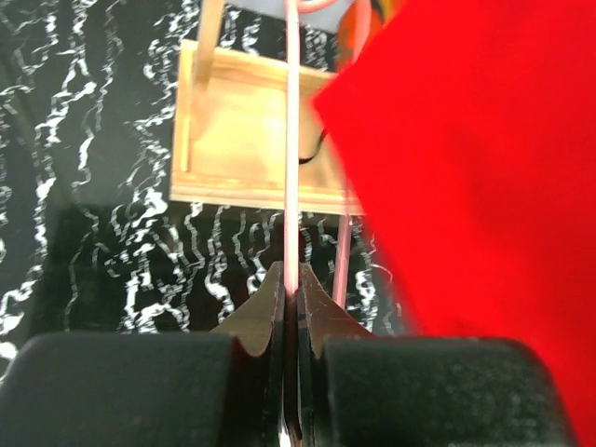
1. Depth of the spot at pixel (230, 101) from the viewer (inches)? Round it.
23 inches
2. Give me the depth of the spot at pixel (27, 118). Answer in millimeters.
455 millimeters
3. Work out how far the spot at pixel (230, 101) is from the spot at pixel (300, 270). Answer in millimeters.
503 millimeters
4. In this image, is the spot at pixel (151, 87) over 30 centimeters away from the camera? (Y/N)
Y
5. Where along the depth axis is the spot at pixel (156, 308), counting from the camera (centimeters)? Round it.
43 centimeters
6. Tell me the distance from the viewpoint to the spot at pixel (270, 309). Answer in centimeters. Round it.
9 centimeters
